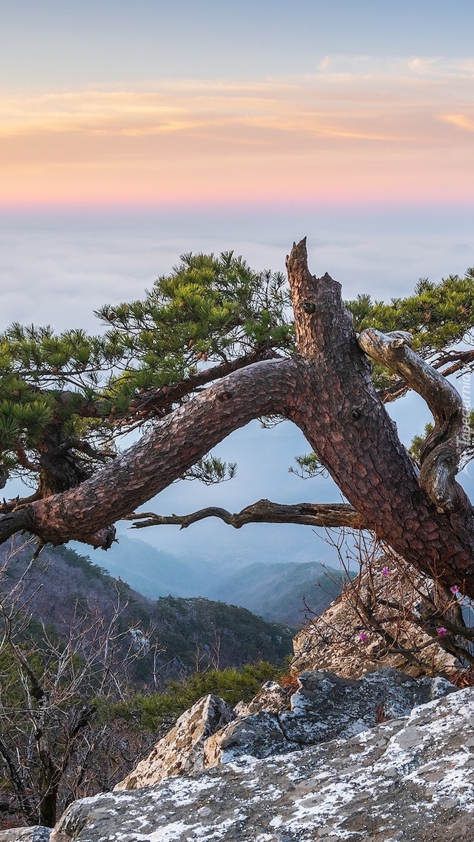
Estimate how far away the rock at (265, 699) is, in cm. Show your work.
Edge pixels: (239, 717), (282, 686)
Actual size ≈ 26.1 cm
Size in the image = √((282 - 239)² + (717 - 686)²) = 53 px
Focal length ≈ 710 px
Depth = focal length × actual size / size in the image = 710 × 26.1 / 53 = 349.6 cm
